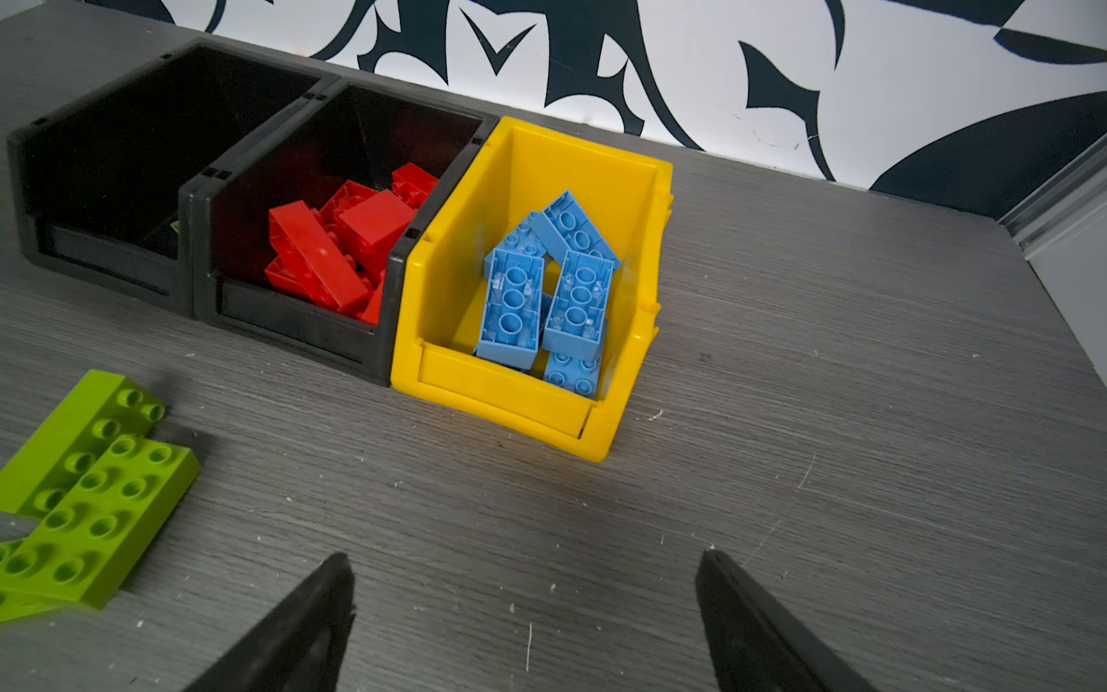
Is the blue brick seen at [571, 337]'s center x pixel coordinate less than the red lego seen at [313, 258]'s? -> No.
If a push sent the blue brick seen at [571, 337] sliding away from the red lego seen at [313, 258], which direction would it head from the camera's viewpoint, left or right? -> Right.
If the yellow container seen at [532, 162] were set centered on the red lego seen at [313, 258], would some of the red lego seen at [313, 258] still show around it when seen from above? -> No.
